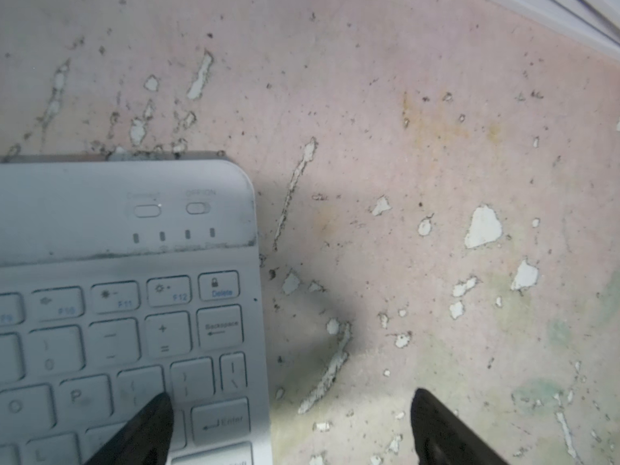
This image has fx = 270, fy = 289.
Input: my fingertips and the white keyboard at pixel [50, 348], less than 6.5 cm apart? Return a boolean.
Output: false
